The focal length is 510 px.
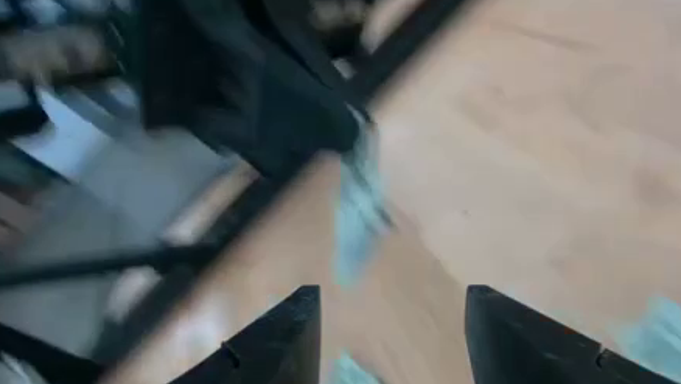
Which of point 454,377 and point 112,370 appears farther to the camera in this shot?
point 112,370

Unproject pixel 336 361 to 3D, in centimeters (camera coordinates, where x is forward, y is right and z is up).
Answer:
(35.6, -0.3, -12.2)

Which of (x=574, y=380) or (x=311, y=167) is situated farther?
(x=311, y=167)

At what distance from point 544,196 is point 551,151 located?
0.123 feet

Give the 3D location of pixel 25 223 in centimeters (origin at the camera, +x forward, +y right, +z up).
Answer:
(430.0, -270.5, -26.9)

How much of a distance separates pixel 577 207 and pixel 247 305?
310 millimetres

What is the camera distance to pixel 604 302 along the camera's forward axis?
0.25m

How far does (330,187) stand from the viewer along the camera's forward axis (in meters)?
0.50

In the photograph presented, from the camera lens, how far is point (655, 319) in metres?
0.23

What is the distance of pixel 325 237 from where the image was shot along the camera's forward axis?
459mm

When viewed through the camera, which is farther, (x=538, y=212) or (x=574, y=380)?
(x=538, y=212)

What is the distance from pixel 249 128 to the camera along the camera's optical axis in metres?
0.17

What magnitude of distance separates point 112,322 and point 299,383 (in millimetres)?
641

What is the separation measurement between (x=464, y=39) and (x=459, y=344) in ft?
1.04

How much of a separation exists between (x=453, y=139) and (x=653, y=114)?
15.1 cm

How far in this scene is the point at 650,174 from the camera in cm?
27.7

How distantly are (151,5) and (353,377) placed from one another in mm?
265

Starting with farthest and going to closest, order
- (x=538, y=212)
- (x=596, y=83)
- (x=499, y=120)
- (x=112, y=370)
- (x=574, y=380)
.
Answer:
(x=112, y=370)
(x=499, y=120)
(x=596, y=83)
(x=538, y=212)
(x=574, y=380)

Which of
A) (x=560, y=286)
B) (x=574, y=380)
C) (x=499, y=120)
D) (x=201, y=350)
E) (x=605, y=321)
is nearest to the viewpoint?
(x=574, y=380)

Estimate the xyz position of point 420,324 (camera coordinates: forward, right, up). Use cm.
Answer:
(32.5, 5.2, -8.6)

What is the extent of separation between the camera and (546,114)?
360 millimetres

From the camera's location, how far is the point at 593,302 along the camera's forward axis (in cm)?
25.6

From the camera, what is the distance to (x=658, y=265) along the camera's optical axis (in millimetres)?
246
